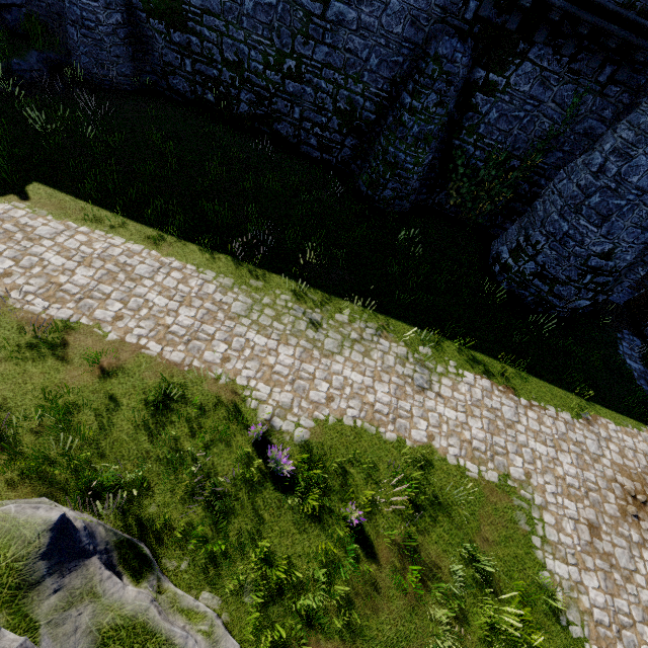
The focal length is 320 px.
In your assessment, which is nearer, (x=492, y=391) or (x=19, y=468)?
(x=19, y=468)

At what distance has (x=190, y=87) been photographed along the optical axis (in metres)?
14.6

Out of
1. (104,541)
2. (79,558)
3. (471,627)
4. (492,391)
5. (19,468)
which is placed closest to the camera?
(79,558)

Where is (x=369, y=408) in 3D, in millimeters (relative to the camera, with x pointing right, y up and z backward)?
(1154, -2165, -8297)

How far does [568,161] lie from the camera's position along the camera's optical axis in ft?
42.5

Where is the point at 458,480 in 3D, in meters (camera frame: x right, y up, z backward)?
(3.22, -3.76, -7.79)

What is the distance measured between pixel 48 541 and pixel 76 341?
4424 mm

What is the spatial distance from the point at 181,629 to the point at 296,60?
55.5 feet

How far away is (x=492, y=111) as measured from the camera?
12.4m

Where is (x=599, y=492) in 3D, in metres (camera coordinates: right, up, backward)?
(7.42, -4.54, -8.72)

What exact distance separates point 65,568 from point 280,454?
3511 millimetres

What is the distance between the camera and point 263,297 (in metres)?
9.50

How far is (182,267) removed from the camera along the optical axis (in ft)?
30.6

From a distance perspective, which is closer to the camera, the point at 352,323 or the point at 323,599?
the point at 323,599

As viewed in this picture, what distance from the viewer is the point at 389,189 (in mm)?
13570

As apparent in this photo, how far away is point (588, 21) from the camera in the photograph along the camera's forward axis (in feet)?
32.2

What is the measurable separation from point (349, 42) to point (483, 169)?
723cm

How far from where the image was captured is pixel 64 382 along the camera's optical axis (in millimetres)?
6625

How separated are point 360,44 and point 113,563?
16269 mm

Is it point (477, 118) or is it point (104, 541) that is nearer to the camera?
point (104, 541)

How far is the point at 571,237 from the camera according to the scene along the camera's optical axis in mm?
11305

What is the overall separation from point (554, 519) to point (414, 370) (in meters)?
4.81

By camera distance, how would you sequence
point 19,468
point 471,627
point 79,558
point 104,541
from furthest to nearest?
1. point 471,627
2. point 19,468
3. point 104,541
4. point 79,558
